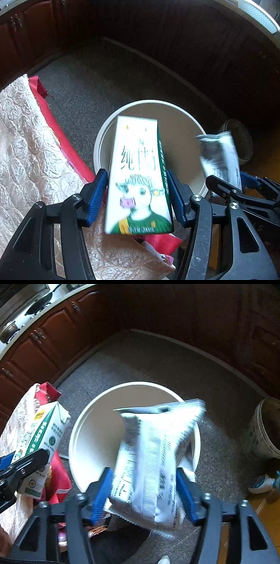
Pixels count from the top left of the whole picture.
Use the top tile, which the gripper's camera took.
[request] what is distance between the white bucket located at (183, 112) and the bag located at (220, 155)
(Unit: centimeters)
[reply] roughly 17.2cm
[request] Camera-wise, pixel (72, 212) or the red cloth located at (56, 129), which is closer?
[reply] pixel (72, 212)
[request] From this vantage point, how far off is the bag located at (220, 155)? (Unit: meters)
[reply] roughly 0.170m
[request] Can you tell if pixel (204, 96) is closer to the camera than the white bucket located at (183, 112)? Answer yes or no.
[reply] no
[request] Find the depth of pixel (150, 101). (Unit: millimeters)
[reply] roughly 308mm
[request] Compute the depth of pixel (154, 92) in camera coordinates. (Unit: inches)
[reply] roughly 37.4in
